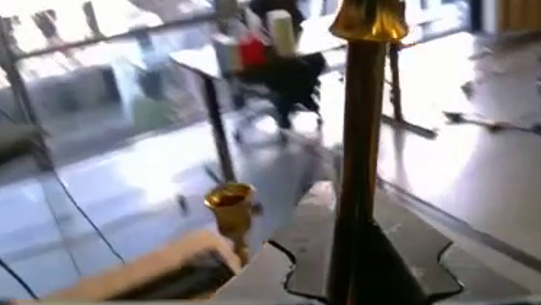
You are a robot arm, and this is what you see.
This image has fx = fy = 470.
Operator: Which of the surface at 70,26 and the surface at 393,175 is the camera farther from? Reply in plain English.
Robot: It would be the surface at 70,26.
Operator: Identify the one closer to the camera: the surface at 150,140 or the surface at 273,28. Reply in plain English.
Robot: The closer one is the surface at 273,28.
Operator: Please report the distance between the lens and the surface at 179,159. Reply in plain English.
Robot: 3.52 m or so.
Operator: What depth would a depth sensor at the camera report for the surface at 16,228? Reply in plain English.
Robot: Around 3.00 m.
Operator: How far off is the surface at 25,111 from whoever took this picture? Reply in plain English.
Robot: Close to 3.57 m.
Operator: How far apart are the surface at 393,175 and the surface at 70,26 in real space, point to point? Reply in plain English.
Robot: 2.55 m or so.
